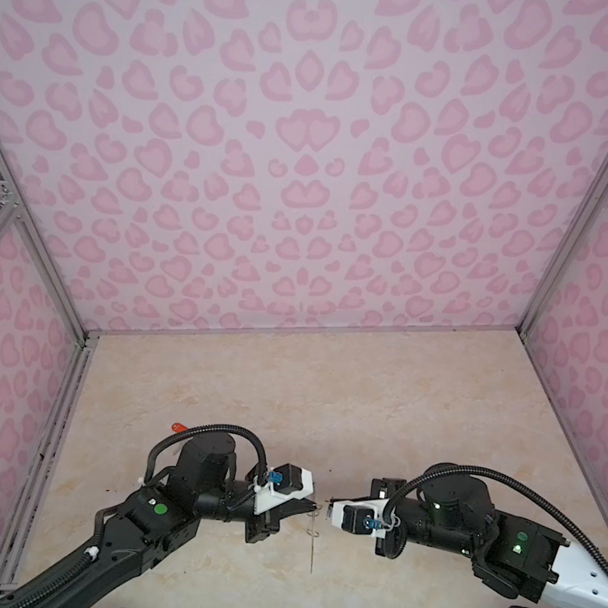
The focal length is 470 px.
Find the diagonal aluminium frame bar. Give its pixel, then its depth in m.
(2, 210), 0.900 m
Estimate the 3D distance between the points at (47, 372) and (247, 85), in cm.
77.9
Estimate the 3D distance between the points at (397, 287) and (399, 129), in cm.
38.2
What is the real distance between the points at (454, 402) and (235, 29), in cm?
85.7
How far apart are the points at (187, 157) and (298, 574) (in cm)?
82.2
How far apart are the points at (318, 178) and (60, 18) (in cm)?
50.8
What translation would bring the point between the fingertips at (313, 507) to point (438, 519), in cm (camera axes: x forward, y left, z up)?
-14.3, -13.9, 2.8
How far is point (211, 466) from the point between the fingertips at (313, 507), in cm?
20.5
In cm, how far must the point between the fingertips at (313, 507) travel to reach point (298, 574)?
21.9
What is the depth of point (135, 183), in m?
0.951
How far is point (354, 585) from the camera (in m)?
0.830
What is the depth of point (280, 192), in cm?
97.8
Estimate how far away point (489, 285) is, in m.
1.158
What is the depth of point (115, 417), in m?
1.065
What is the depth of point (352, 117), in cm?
86.7
